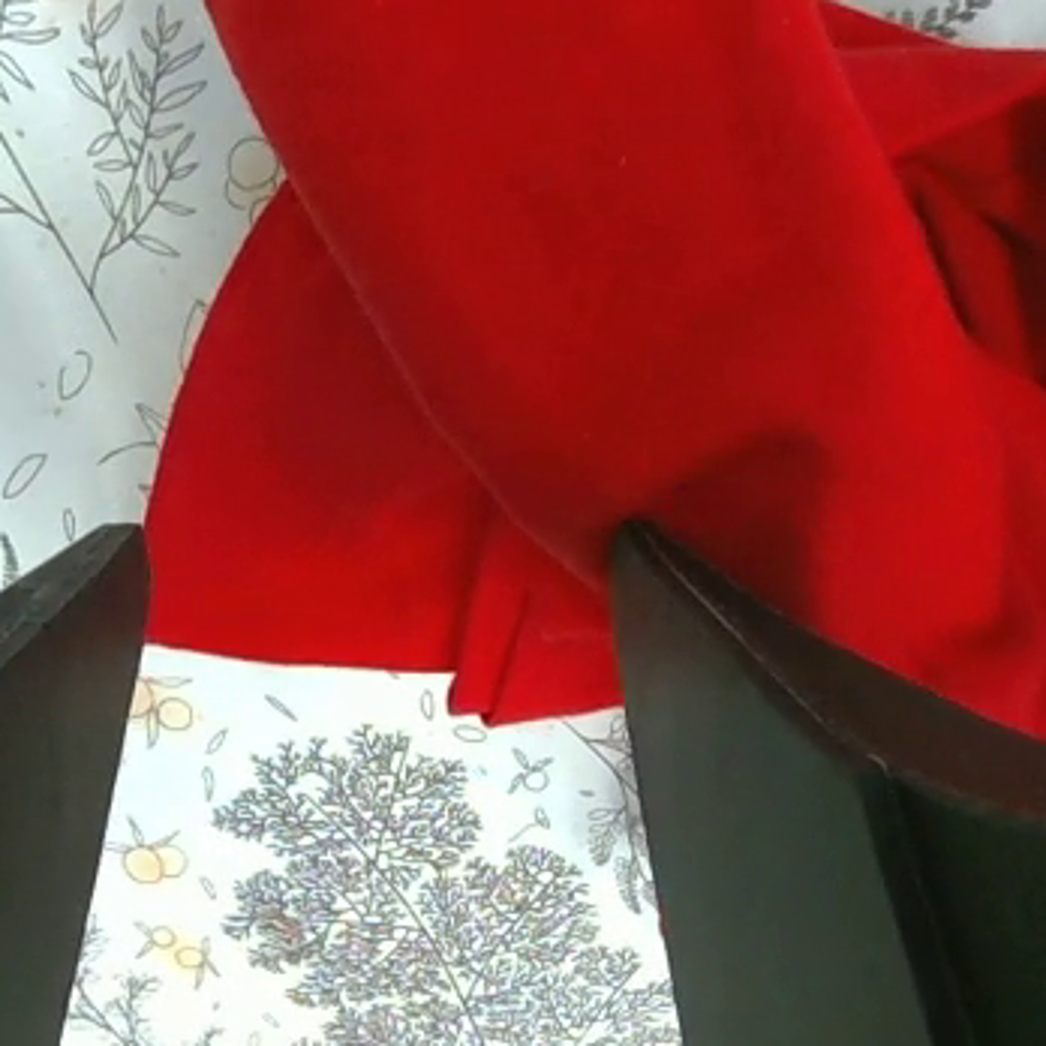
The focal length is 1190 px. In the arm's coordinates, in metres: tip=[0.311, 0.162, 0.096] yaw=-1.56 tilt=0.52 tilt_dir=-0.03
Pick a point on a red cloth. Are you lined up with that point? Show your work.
Red cloth: pixel (795, 281)
Where the gripper would land: (372, 414)
Offset right in the image ~ 0.051 m
Offset up in the image ~ 0.033 m
Image right, in the arm's axes = (cos(yaw), sin(yaw)) = (cos(-1.56), sin(-1.56)) = (0.011, -1.000)
Image up, in the arm's axes = (-sin(yaw), cos(yaw)) = (1.000, 0.011)
Move = offset right * image right + offset up * image up = 0.051 * (0.011, -1.000) + 0.033 * (1.000, 0.011) = (0.034, -0.051) m
Target = tip + move = (0.311, 0.162) + (0.034, -0.051) = (0.345, 0.111) m
Length of the move = sqrt(0.034**2 + (-0.051)**2) = 0.061 m
Lined up (within 0.02 m)? 0.061 >= 0.02, so no
